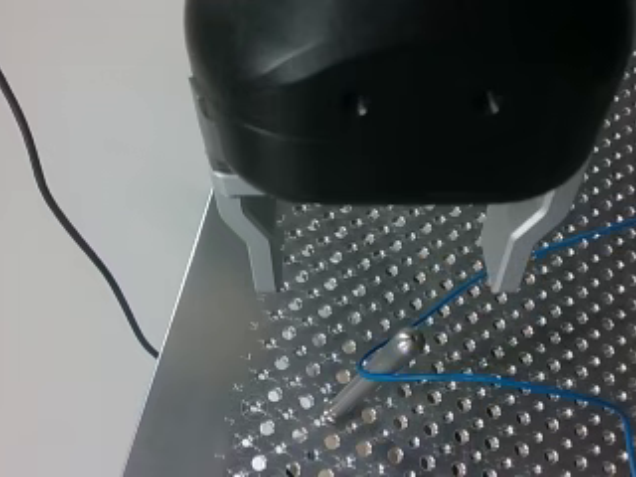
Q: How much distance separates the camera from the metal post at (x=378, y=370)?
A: 26.2 centimeters
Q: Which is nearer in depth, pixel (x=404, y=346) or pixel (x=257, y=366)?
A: Pixel (x=404, y=346)
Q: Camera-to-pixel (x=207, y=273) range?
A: 39.5 centimeters
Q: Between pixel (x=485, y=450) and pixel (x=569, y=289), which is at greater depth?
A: Pixel (x=569, y=289)
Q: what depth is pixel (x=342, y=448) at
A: 36.2 centimeters
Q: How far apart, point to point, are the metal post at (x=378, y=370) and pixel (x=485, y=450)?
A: 15.7 centimeters
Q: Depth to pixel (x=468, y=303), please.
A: 41.5 centimeters
